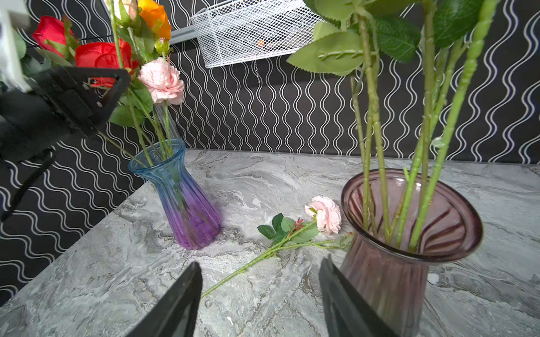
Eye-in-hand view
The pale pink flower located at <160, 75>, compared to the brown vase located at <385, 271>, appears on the left side in the image.
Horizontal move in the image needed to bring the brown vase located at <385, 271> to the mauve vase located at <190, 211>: left.
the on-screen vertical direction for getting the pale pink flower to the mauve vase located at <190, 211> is down
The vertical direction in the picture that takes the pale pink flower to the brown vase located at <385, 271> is down.
